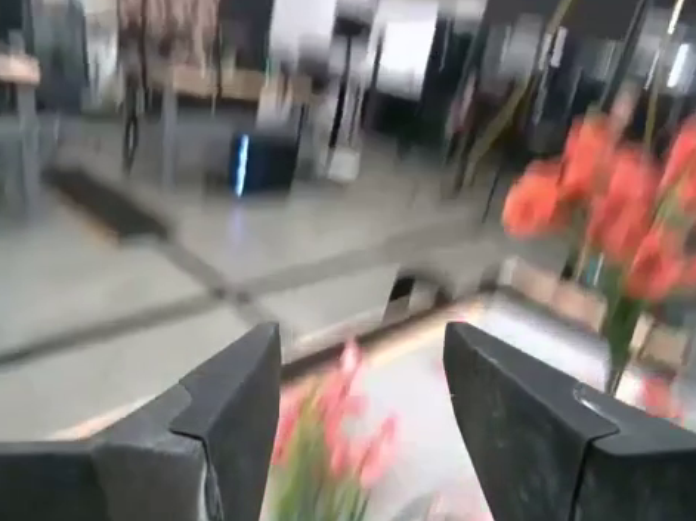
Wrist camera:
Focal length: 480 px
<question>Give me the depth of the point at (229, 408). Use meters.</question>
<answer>around 0.066 meters</answer>
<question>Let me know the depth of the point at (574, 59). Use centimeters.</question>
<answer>around 402.9 centimeters</answer>
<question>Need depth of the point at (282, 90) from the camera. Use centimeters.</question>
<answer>around 386.1 centimeters</answer>
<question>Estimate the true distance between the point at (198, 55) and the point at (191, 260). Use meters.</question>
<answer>around 1.672 meters</answer>
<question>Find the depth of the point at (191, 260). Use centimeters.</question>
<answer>around 275.3 centimeters</answer>
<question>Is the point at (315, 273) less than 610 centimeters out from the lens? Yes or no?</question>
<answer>yes</answer>
